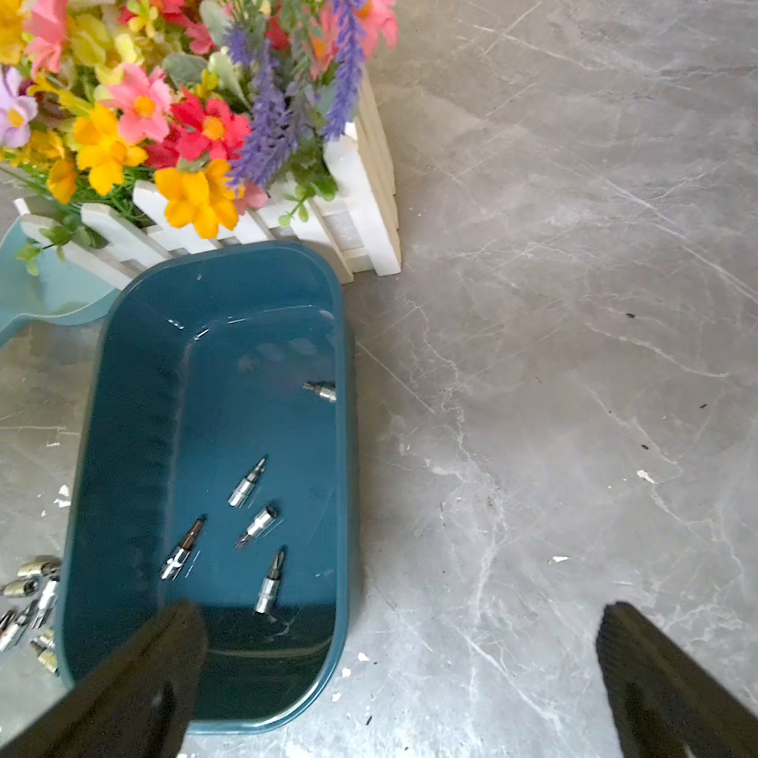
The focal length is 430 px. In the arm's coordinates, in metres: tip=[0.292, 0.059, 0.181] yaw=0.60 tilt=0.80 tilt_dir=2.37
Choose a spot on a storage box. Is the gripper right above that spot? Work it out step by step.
Storage box: at (128, 472)
Where the gripper would land: (453, 565)
Offset right in the picture ~ -0.209 m
Offset up in the picture ~ 0.051 m
Picture right, in the arm's axes = (cos(yaw), sin(yaw)) = (cos(0.60), sin(0.60)) = (0.825, 0.565)
Picture up, in the arm's axes = (-sin(yaw), cos(yaw)) = (-0.565, 0.825)
Move = offset right * picture right + offset up * picture up = -0.209 * (0.825, 0.565) + 0.051 * (-0.565, 0.825) = (-0.201, -0.076) m
Target = tip + move = (0.292, 0.059) + (-0.201, -0.076) = (0.091, -0.017) m
Length of the move = sqrt((-0.201)**2 + (-0.076)**2) = 0.215 m
Lined up (within 0.02 m)? 0.215 >= 0.02, so no
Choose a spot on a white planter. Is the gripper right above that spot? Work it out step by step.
White planter: at (365, 216)
Where the gripper would land: (453, 565)
Offset right in the picture ~ -0.042 m
Offset up in the picture ~ 0.190 m
Picture right, in the arm's axes = (cos(yaw), sin(yaw)) = (cos(0.60), sin(0.60)) = (0.825, 0.565)
Picture up, in the arm's axes = (-sin(yaw), cos(yaw)) = (-0.565, 0.825)
Move = offset right * picture right + offset up * picture up = -0.042 * (0.825, 0.565) + 0.190 * (-0.565, 0.825) = (-0.142, 0.133) m
Target = tip + move = (0.292, 0.059) + (-0.142, 0.133) = (0.150, 0.192) m
Length of the move = sqrt((-0.142)**2 + 0.133**2) = 0.195 m
Lined up (within 0.02 m)? 0.195 >= 0.02, so no
